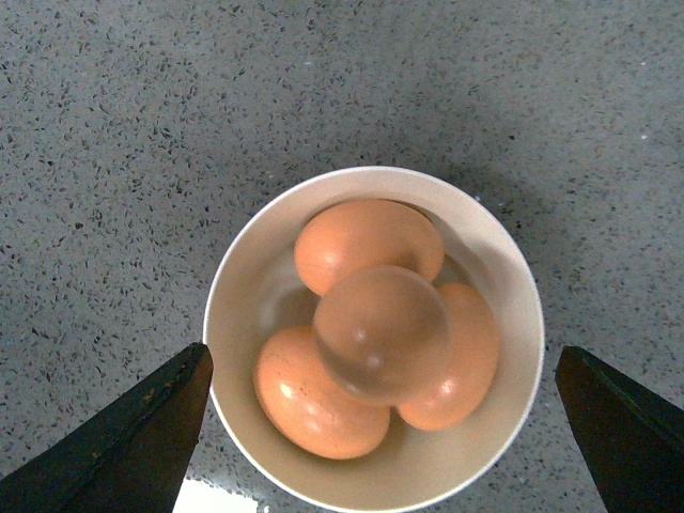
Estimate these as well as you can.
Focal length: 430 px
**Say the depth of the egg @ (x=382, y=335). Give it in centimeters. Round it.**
about 12 centimeters

